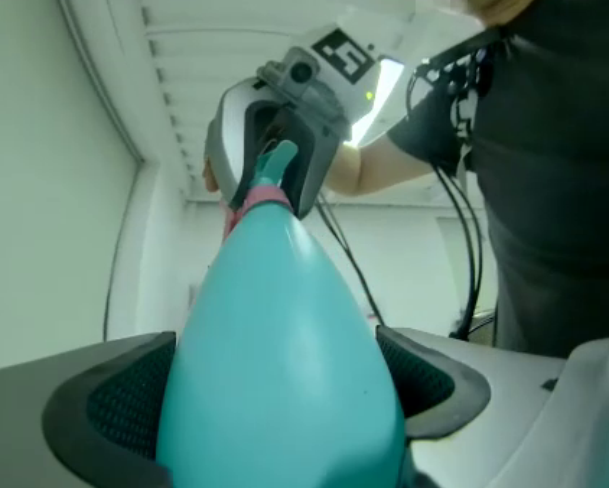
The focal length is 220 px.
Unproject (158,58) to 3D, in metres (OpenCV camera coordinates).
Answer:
(-1.081, -1.419, 1.098)

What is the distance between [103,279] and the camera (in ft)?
3.931

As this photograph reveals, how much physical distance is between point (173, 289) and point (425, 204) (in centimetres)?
380.6

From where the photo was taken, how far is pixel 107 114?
1.058 meters

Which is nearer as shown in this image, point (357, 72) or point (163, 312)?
point (357, 72)

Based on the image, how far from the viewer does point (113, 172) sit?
1.265 metres

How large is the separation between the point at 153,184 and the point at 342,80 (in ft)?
6.826

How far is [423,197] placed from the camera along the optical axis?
3361mm

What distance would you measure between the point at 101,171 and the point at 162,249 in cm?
98.4

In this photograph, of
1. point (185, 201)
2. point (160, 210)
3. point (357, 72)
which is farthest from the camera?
point (185, 201)

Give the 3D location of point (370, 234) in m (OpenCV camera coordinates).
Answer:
(0.932, -0.126, 3.085)

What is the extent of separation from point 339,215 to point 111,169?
269.4 centimetres

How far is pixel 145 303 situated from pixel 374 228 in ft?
9.582

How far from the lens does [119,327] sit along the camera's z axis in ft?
4.223

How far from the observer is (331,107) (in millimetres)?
177

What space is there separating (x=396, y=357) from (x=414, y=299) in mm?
3341

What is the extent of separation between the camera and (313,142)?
17.1 centimetres

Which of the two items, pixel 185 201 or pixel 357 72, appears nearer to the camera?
pixel 357 72

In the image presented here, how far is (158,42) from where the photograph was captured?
0.982m

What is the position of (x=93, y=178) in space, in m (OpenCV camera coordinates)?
(-1.419, -0.426, 1.033)

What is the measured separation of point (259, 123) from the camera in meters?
0.166

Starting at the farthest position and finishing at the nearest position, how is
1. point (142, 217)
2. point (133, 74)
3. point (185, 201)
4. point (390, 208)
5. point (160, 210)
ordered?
point (390, 208) → point (185, 201) → point (160, 210) → point (142, 217) → point (133, 74)

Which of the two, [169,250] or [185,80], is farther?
[169,250]
